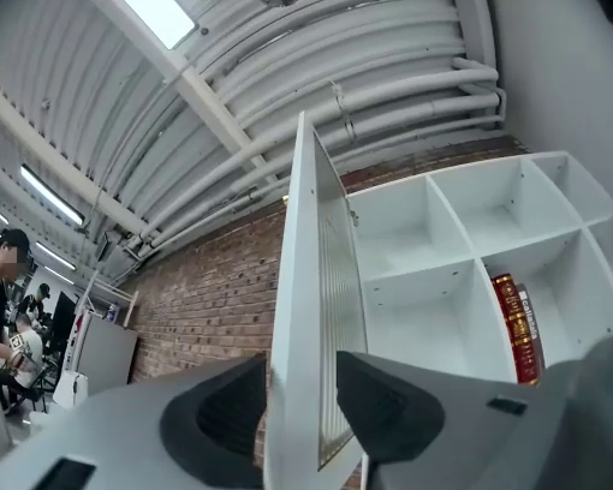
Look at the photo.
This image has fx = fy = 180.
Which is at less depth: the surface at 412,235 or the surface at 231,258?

surface at 412,235

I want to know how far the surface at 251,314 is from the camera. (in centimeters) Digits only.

88.7

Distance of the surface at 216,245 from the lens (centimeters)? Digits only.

147.3

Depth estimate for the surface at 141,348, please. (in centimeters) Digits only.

118.9

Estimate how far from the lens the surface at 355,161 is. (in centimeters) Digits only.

114.1

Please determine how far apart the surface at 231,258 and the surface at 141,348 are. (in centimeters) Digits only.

136.8

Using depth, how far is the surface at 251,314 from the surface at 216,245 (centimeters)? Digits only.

84.6

